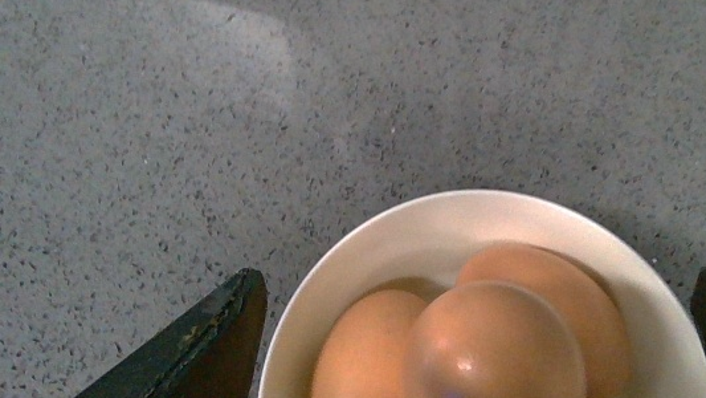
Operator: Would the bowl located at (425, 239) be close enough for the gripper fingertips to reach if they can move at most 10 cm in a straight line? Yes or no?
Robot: yes
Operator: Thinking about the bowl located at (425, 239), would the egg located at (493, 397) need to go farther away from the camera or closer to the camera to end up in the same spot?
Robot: farther
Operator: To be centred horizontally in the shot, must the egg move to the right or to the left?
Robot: left
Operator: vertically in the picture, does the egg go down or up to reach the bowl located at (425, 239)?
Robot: up
